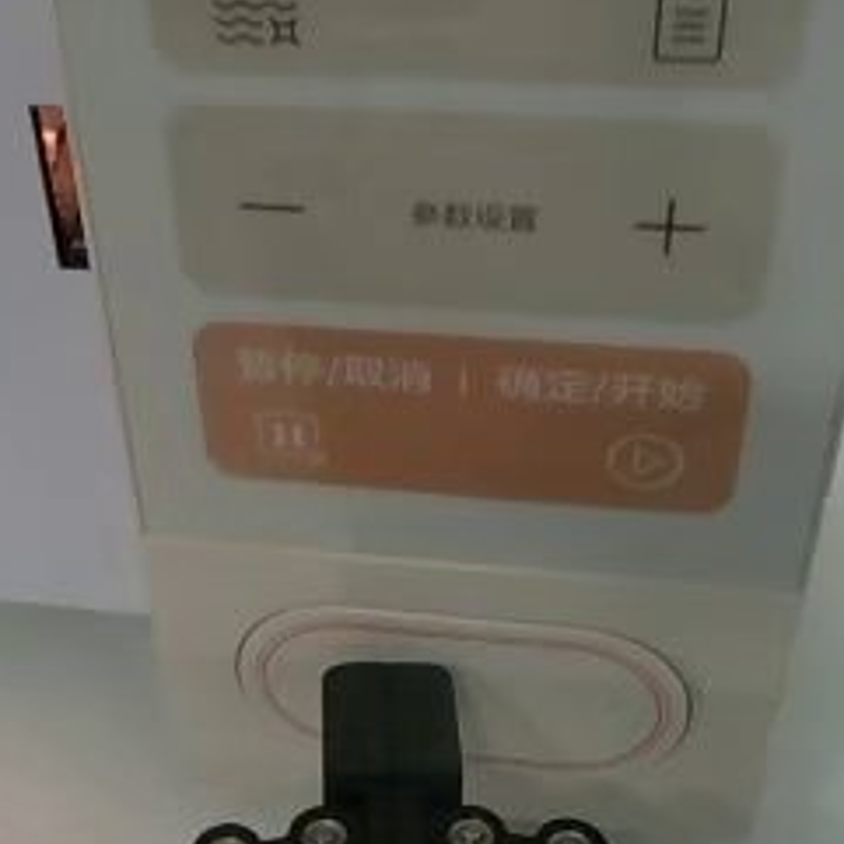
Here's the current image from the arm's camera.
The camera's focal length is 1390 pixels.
Input: The orange key: how long? (in inches) Number only.
Output: 2.3
Input: What distance separates the orange key at (478, 407) from the button at (530, 691)? (in inches) Number only.
Output: 1.9
